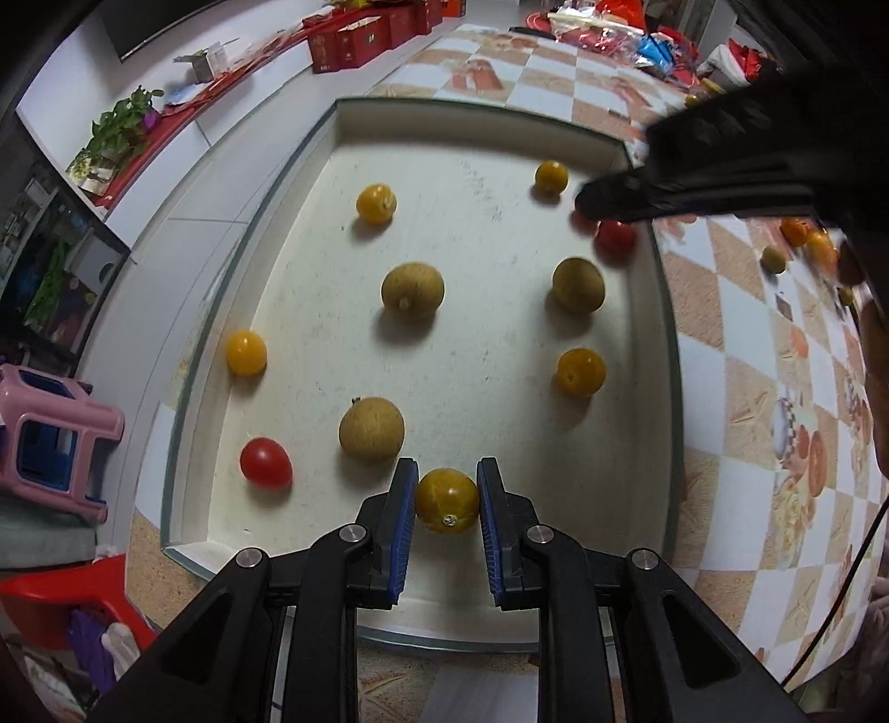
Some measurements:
Prompt: Between the claim that the yellow cherry tomato at (x=445, y=503) is further left than the red tomato at (x=264, y=457) and the claim that the red tomato at (x=264, y=457) is further left than the yellow cherry tomato at (x=445, y=503), which is mistaken, the first claim or the second claim?
Response: the first claim

Prompt: Would a robot that believes the yellow cherry tomato at (x=445, y=503) is further right than the red tomato at (x=264, y=457) in this view be mistaken?
Response: no

